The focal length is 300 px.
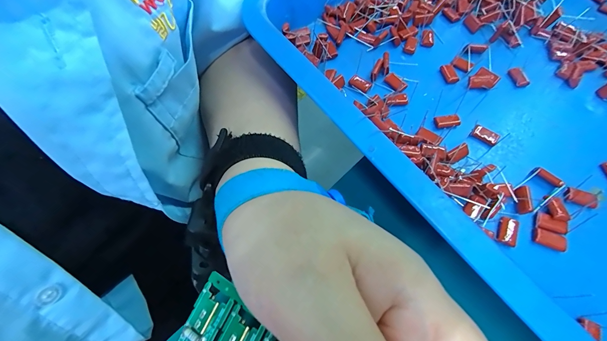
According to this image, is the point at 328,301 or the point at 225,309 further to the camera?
the point at 225,309

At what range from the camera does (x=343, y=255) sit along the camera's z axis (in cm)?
9.7

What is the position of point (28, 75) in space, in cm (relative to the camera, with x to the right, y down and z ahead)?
(-10.8, -3.8, 11.5)

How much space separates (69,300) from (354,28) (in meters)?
0.27

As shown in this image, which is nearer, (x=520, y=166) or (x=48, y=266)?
(x=48, y=266)

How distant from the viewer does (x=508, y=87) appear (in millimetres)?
218

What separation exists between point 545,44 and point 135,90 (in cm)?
30.0

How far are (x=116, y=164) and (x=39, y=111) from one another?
35 mm

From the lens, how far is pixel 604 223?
0.575 ft

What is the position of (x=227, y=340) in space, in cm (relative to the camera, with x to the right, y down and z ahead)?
(-3.0, 6.7, 11.6)

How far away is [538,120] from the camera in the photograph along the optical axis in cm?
20.6

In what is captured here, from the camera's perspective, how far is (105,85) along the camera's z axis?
5.11 inches

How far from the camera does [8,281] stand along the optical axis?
0.471 feet

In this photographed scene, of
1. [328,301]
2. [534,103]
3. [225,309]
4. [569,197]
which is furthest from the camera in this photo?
[534,103]

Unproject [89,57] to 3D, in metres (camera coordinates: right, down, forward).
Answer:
(-0.091, -0.048, 0.125)

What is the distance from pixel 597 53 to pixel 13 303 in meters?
0.41

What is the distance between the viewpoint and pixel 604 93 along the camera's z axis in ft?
0.69

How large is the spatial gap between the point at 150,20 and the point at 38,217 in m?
0.11

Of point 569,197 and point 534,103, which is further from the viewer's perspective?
point 534,103

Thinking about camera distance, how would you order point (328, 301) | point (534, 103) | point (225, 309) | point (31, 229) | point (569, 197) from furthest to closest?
point (534, 103), point (569, 197), point (31, 229), point (225, 309), point (328, 301)

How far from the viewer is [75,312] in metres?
0.17

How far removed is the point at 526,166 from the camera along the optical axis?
0.625 ft

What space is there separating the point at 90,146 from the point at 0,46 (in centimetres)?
4.6
